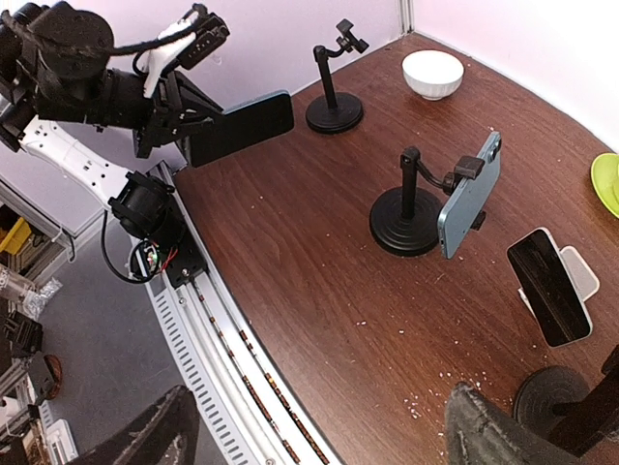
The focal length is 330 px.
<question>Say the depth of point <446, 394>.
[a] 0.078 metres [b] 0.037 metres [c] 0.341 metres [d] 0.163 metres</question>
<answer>[c] 0.341 metres</answer>
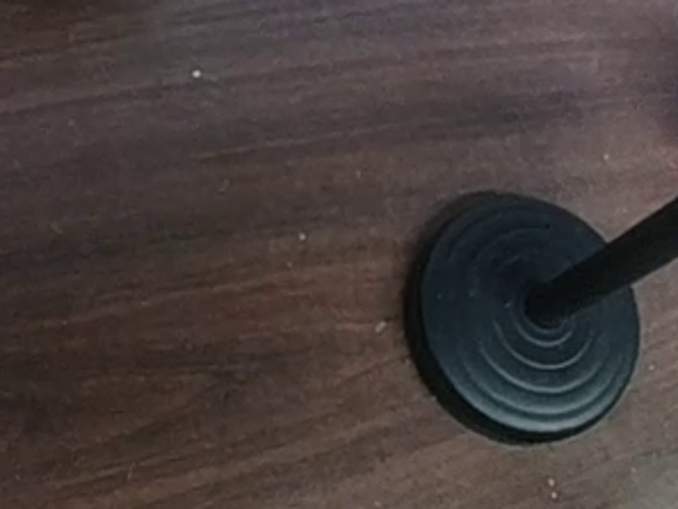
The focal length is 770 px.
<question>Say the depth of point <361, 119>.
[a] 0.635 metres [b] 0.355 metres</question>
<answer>[b] 0.355 metres</answer>
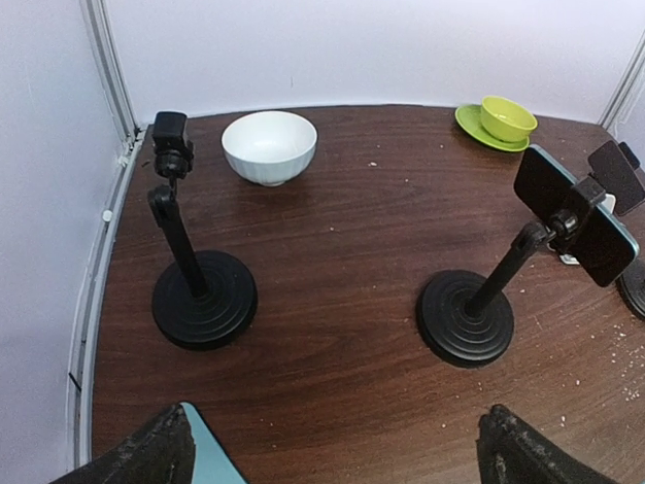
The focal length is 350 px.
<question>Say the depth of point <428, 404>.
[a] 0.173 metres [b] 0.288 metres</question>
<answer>[b] 0.288 metres</answer>
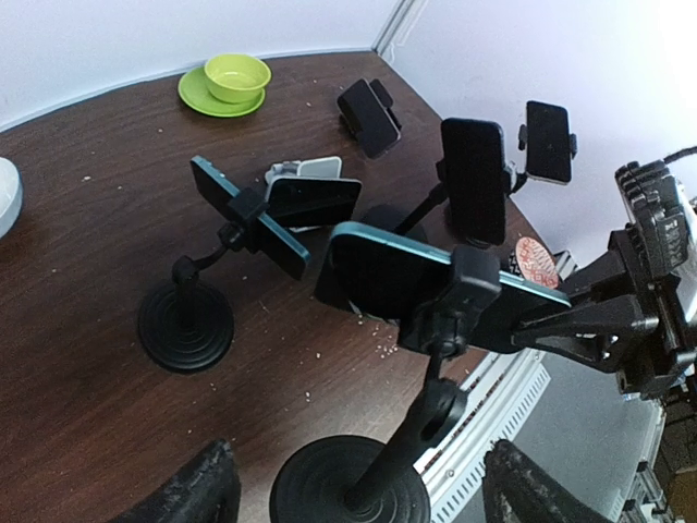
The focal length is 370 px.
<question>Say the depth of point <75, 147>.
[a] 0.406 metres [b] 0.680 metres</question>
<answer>[a] 0.406 metres</answer>
